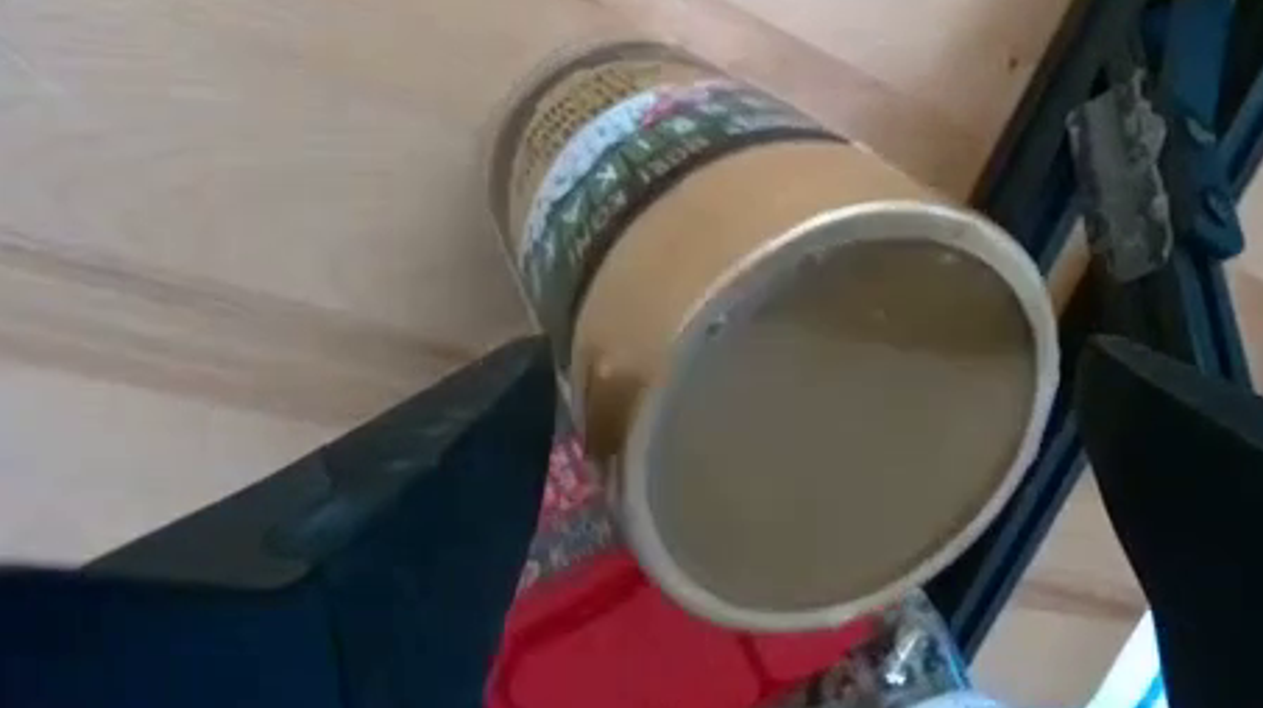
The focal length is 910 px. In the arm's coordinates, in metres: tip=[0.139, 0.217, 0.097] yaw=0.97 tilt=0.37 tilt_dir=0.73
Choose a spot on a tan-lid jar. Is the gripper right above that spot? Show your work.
Tan-lid jar: pixel (779, 374)
Spot straight below the gripper: (826, 362)
Gap right in the picture ≈ -0.006 m
Gap up in the picture ≈ 0.000 m
Picture right, in the arm's axes = (cos(yaw), sin(yaw)) = (cos(0.97), sin(0.97)) = (0.565, 0.825)
Picture up, in the arm's axes = (-sin(yaw), cos(yaw)) = (-0.825, 0.565)
Move = gap right × picture right + gap up × picture up = -0.006 × (0.565, 0.825) + 0.000 × (-0.825, 0.565) = (-0.003, -0.005) m
Goal = tip + move = (0.139, 0.217) + (-0.003, -0.005) = (0.136, 0.212) m
Length of the move = √((-0.003)² + (-0.005)²) = 0.006 m
Lined up (within 0.02 m)? 0.006 < 0.02, so yes
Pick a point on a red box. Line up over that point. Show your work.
Red box: pixel (625, 653)
Spot straight below the gripper: (826, 362)
Gap right in the picture ≈ -0.024 m
Gap up in the picture ≈ -0.062 m
Picture right, in the arm's axes = (cos(yaw), sin(yaw)) = (cos(0.97), sin(0.97)) = (0.565, 0.825)
Picture up, in the arm's axes = (-sin(yaw), cos(yaw)) = (-0.825, 0.565)
Move = gap right × picture right + gap up × picture up = -0.024 × (0.565, 0.825) + (-0.062) × (-0.825, 0.565) = (0.038, -0.055) m
Goal = tip + move = (0.139, 0.217) + (0.038, -0.055) = (0.177, 0.162) m
Length of the move = √(0.038² + (-0.055)²) = 0.067 m
Already lined up (within 0.02 m)? 0.067 ≥ 0.02, so no
